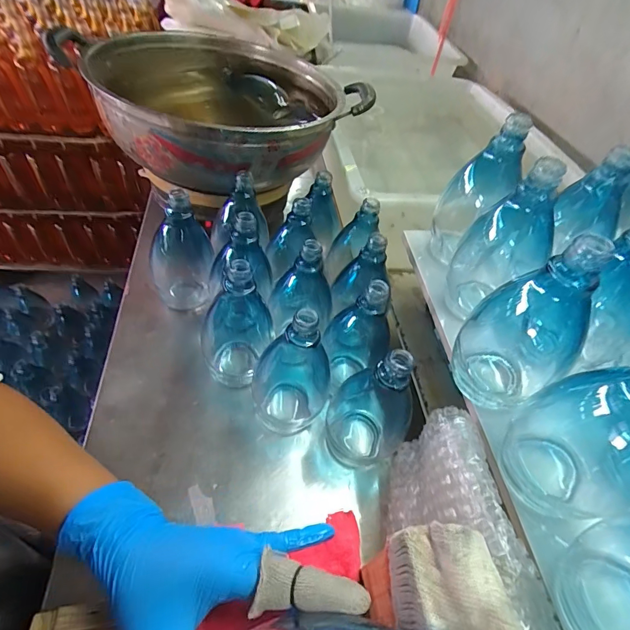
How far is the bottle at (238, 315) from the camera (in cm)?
39.4
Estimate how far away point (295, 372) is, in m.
0.34
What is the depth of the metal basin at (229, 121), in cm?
56.7
